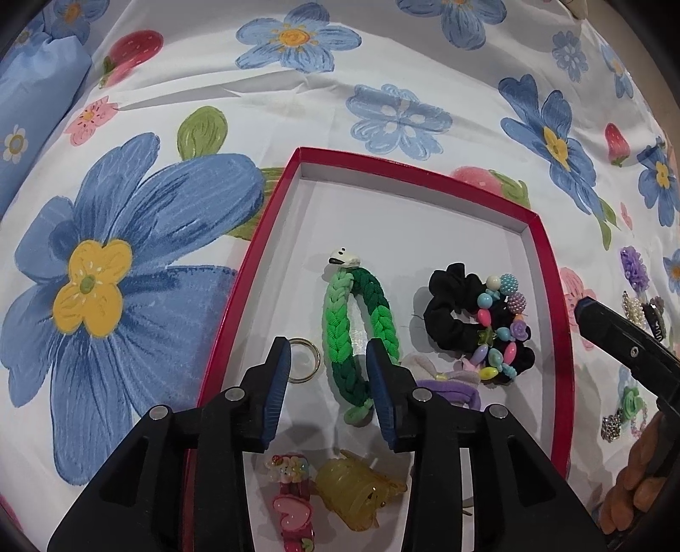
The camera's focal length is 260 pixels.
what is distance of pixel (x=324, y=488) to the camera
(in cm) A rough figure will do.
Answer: about 9 centimetres
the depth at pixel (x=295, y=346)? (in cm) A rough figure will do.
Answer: about 13 centimetres
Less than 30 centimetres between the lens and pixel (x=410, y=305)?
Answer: yes
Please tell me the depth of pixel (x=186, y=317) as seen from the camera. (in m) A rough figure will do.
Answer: about 0.13 metres
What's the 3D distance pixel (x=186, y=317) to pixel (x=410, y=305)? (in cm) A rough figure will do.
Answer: about 13 centimetres
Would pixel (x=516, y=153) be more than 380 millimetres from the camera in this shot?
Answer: no
